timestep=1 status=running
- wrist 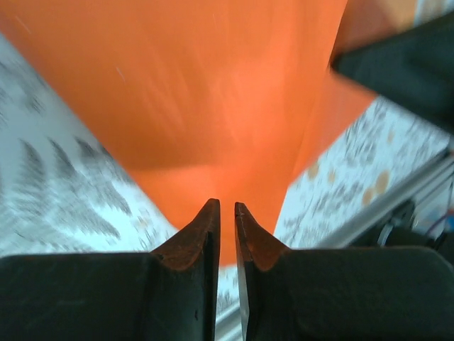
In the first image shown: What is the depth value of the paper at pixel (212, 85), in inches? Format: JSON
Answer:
{"value_in": 7.4}
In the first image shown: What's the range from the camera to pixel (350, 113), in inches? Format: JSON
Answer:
{"value_in": 12.3}
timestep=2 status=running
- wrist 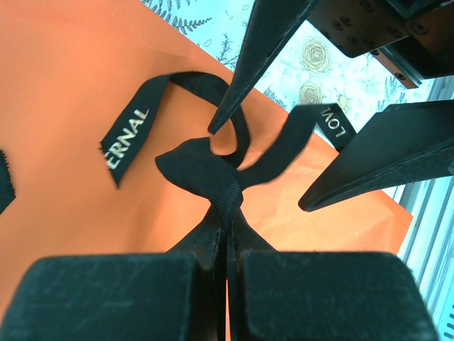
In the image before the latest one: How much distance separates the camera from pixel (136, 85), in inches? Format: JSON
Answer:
{"value_in": 6.3}
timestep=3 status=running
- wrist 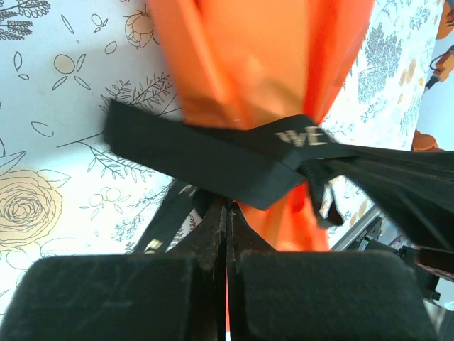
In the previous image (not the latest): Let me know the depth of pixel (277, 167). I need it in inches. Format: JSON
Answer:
{"value_in": 8.0}
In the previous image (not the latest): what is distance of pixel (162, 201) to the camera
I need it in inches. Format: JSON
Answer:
{"value_in": 7.8}
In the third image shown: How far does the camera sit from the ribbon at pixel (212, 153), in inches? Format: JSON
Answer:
{"value_in": 5.4}
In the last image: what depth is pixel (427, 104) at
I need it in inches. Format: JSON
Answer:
{"value_in": 26.1}
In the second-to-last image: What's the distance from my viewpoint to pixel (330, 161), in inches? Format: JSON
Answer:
{"value_in": 9.2}
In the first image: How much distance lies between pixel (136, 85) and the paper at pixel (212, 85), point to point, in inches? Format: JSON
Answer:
{"value_in": 2.1}
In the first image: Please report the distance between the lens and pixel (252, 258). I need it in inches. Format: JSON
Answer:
{"value_in": 2.8}
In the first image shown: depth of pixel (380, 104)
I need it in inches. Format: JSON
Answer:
{"value_in": 14.1}
